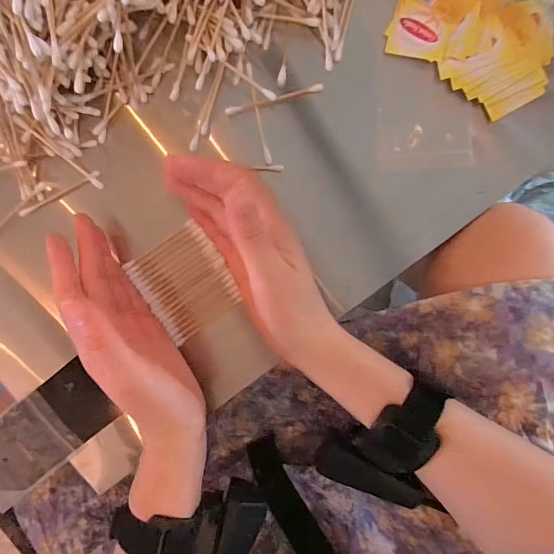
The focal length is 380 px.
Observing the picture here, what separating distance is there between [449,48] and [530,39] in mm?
56

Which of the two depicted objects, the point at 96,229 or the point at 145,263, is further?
the point at 145,263

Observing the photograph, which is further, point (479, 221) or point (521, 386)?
point (479, 221)

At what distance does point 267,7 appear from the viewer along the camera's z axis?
274 mm

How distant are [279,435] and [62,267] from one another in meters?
0.266

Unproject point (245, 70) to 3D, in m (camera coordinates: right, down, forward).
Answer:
(-0.025, -0.147, 0.279)

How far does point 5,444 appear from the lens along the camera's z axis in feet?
0.955

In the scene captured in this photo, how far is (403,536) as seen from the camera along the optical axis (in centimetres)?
30.1

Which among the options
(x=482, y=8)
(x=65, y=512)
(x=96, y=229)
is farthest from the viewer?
(x=65, y=512)

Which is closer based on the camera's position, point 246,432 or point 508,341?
point 508,341

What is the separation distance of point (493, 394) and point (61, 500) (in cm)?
36.9

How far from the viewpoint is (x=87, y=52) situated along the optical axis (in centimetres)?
23.3

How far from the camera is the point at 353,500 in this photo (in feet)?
1.092

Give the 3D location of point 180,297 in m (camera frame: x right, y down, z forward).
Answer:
(-0.077, 0.017, 0.288)

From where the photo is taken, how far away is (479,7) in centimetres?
28.2

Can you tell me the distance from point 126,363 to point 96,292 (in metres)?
0.071

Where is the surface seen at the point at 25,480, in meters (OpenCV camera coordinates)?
(-0.213, 0.172, 0.291)

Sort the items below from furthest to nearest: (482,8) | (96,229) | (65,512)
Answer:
(65,512), (482,8), (96,229)

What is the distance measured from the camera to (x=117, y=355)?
0.653 feet

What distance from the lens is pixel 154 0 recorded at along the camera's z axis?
24.3 centimetres

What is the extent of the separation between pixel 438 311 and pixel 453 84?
0.160m

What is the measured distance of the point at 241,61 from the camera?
27.4 cm

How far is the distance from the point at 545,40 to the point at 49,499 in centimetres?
53.9
